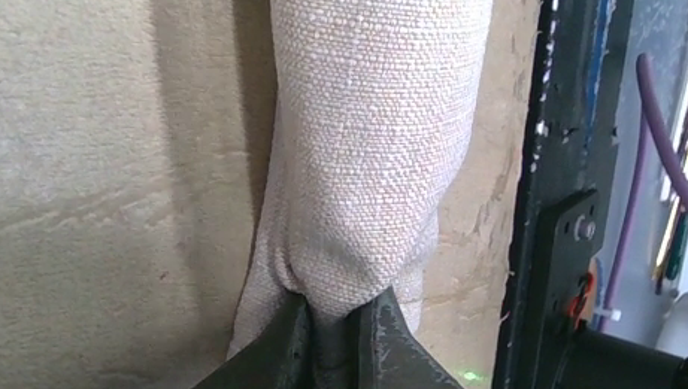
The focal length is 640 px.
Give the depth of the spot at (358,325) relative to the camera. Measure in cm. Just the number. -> 12.0
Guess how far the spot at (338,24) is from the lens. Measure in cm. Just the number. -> 11.5
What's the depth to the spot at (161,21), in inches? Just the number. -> 4.4
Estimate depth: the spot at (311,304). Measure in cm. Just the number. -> 13.3
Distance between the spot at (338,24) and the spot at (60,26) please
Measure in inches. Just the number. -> 1.8
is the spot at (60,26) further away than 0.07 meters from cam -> yes
